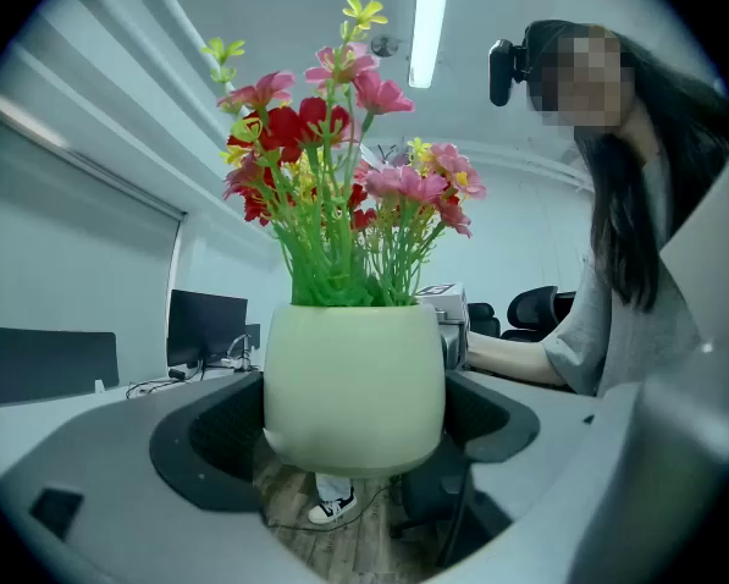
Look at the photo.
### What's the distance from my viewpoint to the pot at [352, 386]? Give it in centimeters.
5.2

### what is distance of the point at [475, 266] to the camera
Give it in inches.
65.2

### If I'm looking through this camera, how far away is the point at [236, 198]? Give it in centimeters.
118.4

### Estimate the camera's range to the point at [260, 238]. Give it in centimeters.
164.0

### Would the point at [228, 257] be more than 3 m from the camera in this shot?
no

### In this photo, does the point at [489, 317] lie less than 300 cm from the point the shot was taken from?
yes

